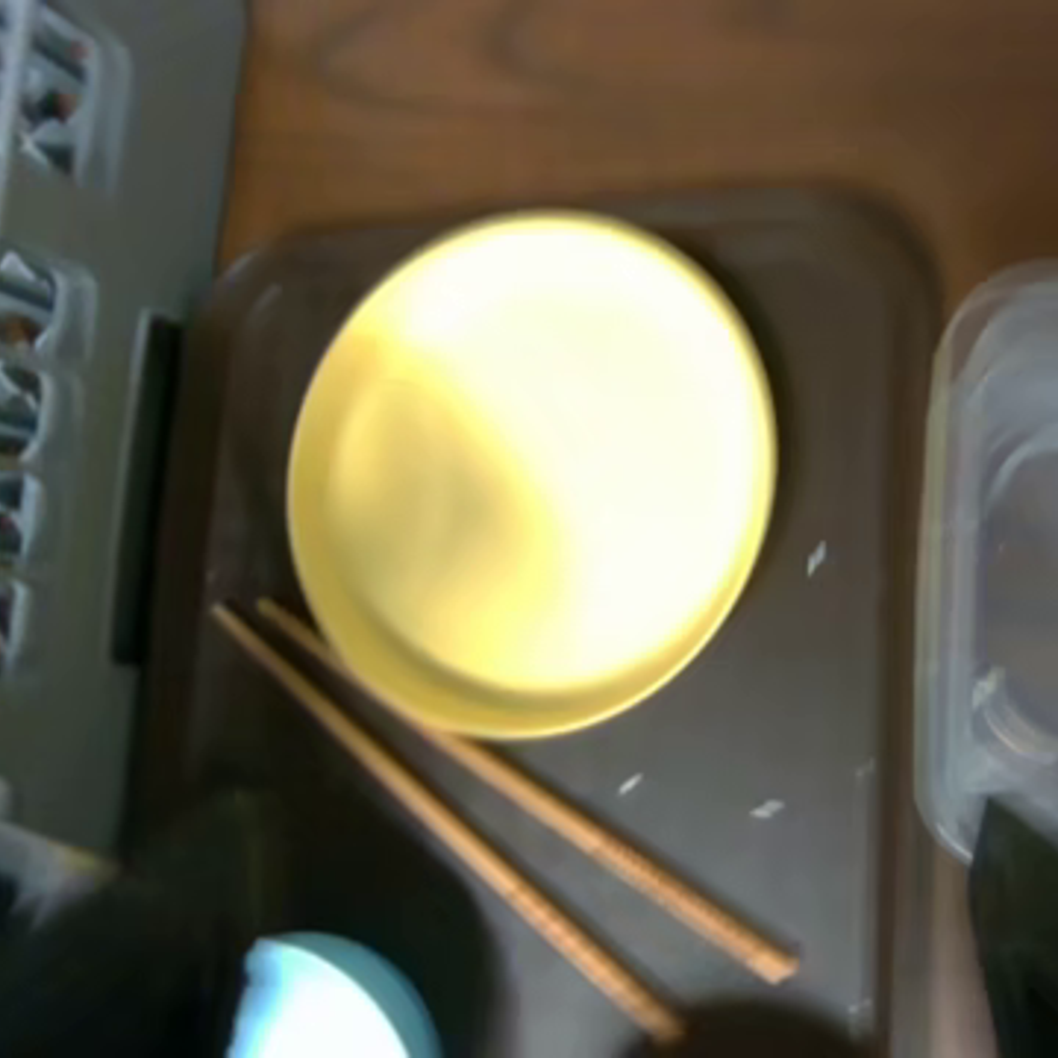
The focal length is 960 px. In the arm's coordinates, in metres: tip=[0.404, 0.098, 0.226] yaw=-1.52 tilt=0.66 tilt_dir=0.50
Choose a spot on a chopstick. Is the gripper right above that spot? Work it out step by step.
Chopstick: at (456, 836)
Going straight down, the gripper lands at: (831, 735)
Error right in the image ≈ -0.134 m
Error up in the image ≈ -0.038 m
Image right, in the arm's axes = (cos(yaw), sin(yaw)) = (cos(-1.52), sin(-1.52)) = (0.051, -0.999)
Image up, in the arm's axes = (-sin(yaw), cos(yaw)) = (0.999, 0.051)
Move = error right × image right + error up × image up = -0.134 × (0.051, -0.999) + (-0.038) × (0.999, 0.051) = (-0.045, 0.132) m
Goal = tip + move = (0.404, 0.098) + (-0.045, 0.132) = (0.359, 0.230) m
Distance to move = √((-0.045)² + 0.132²) = 0.139 m
Lined up (within 0.02 m)? 0.139 ≥ 0.02, so no
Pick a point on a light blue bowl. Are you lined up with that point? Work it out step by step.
Light blue bowl: at (333, 1009)
Going straight down, the gripper lands at: (831, 735)
Error right in the image ≈ -0.176 m
Error up in the image ≈ -0.099 m
Image right, in the arm's axes = (cos(yaw), sin(yaw)) = (cos(-1.52), sin(-1.52)) = (0.051, -0.999)
Image up, in the arm's axes = (-sin(yaw), cos(yaw)) = (0.999, 0.051)
Move = error right × image right + error up × image up = -0.176 × (0.051, -0.999) + (-0.099) × (0.999, 0.051) = (-0.108, 0.171) m
Goal = tip + move = (0.404, 0.098) + (-0.108, 0.171) = (0.296, 0.269) m
Distance to move = √((-0.108)² + 0.171²) = 0.202 m
Lined up (within 0.02 m)? 0.202 ≥ 0.02, so no
